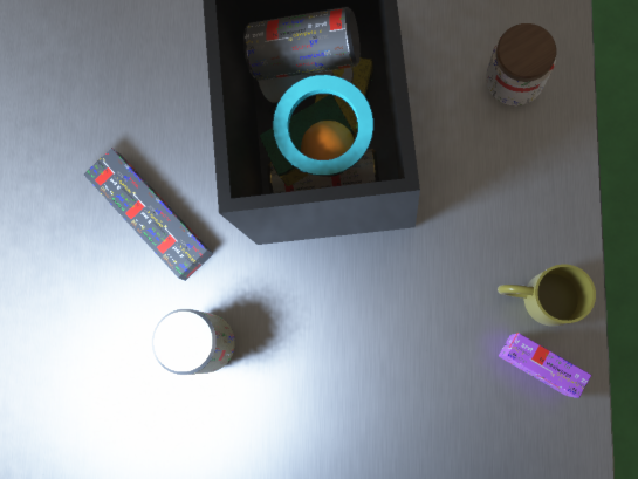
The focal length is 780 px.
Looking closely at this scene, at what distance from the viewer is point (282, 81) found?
3.133 feet

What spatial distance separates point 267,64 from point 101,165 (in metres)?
0.27

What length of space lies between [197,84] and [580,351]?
1.933ft

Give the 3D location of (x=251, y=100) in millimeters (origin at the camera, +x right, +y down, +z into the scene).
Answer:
(-86, -176, 987)

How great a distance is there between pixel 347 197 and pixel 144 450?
43.6 centimetres

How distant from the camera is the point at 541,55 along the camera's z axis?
0.90 meters

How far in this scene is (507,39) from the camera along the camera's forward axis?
2.963 feet

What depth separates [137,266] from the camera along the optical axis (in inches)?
39.64

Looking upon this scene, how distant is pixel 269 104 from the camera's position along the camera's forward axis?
3.343 feet

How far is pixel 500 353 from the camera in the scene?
0.94m

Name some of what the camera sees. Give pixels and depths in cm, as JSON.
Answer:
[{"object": "can", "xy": [192, 342], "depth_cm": 87.4}, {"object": "box", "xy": [149, 214], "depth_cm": 97.9}, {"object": "mug", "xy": [556, 295], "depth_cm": 94.6}]

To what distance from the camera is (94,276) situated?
1.01 metres

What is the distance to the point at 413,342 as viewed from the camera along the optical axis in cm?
95.8

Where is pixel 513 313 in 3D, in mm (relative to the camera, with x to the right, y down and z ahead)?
(235, 89, 952)

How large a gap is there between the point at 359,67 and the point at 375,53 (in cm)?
4.9
